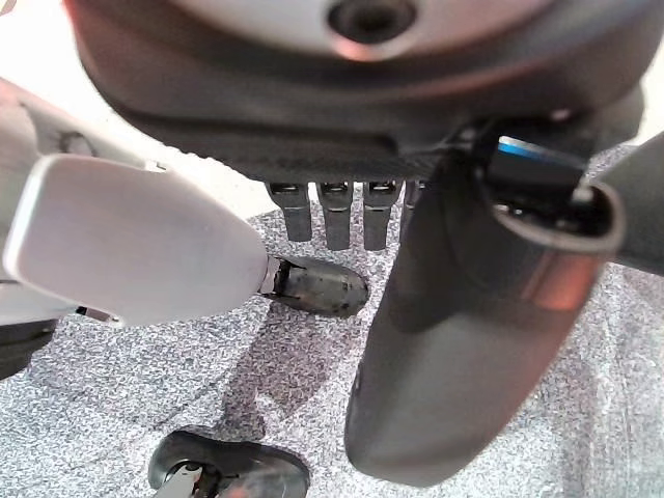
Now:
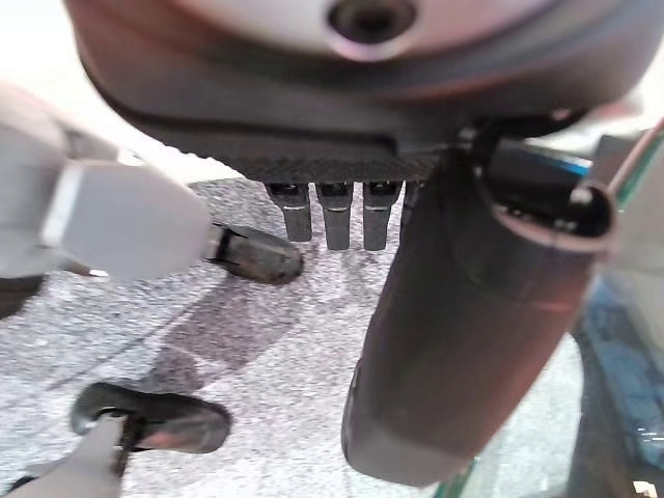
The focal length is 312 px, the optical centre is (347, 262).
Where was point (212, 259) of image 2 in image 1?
[271, 294]
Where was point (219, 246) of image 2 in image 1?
[278, 279]
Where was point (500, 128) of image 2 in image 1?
on the gripper
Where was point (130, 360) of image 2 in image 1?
[205, 406]
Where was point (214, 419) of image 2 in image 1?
[290, 471]
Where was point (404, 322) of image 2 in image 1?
on the gripper
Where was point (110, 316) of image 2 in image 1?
[184, 362]
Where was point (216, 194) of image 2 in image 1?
[271, 226]
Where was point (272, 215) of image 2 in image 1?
hidden
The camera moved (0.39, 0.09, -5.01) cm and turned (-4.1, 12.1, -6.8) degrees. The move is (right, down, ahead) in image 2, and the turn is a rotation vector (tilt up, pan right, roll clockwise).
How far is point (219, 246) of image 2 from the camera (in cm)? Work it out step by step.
In image 1: (278, 279)
Lens distortion: small
Corrected for the turn = (278, 279) rotated by (4.1, -12.1, 6.8) degrees = (204, 244)
Parallax in x = 204 - 219 = -15 px
Pixels from centre = 204 - 347 = -143 px
Depth = (focal length * move right - pixels from centre * move ahead) / parallax = (312 * 0.39 - (-143) * (-5.01)) / (-15) = (121.68 - 716.43) / (-15) = -594.75 / (-15) = 39.6 cm
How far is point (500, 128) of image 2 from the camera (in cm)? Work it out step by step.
In image 1: it moves with the camera, so can't triangulate
Depth by eye ~ 5.3 cm
